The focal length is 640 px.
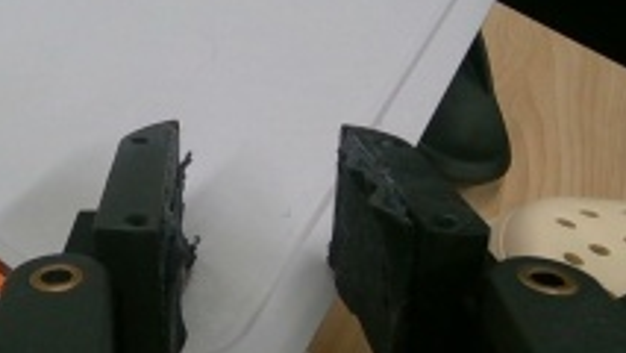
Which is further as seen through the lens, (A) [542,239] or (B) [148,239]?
(A) [542,239]

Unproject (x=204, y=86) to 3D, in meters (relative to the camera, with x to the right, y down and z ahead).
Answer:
(-0.024, -0.020, 0.139)

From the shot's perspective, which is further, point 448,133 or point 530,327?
point 448,133

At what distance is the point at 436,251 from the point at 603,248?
0.26 metres

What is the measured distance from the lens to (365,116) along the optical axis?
0.14 metres

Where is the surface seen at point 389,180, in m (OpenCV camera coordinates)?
(0.010, 0.001, 0.088)

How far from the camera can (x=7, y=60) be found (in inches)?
4.92

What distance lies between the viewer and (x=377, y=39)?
16.9 centimetres

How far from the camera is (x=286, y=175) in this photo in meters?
0.13

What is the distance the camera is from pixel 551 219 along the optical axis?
31.7cm

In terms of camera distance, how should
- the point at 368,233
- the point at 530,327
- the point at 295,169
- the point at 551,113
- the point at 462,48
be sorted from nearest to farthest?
the point at 530,327
the point at 368,233
the point at 295,169
the point at 462,48
the point at 551,113

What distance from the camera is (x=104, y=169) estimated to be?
0.11 meters

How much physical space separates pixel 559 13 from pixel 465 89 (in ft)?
1.39

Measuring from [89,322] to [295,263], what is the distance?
46mm

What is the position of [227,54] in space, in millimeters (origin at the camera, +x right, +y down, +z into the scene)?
(-20, -29, 149)

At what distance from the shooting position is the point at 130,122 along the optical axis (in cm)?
11.9

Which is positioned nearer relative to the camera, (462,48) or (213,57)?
(213,57)

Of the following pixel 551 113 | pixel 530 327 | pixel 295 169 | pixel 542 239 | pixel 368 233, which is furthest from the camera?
pixel 551 113

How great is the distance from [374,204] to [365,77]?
0.08 metres

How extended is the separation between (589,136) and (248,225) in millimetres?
437

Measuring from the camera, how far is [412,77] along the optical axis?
0.16 metres

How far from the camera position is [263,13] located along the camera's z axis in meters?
0.16

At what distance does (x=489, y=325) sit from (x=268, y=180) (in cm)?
5.6
